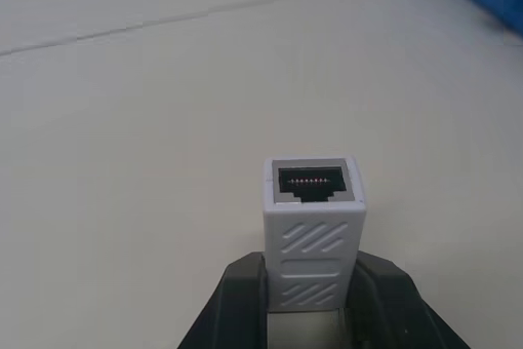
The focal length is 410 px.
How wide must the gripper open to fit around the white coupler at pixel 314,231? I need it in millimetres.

19 mm wide.

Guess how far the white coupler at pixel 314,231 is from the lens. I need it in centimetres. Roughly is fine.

The depth is 8 cm.

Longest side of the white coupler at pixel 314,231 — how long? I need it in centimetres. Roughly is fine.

My estimate is 3 cm.

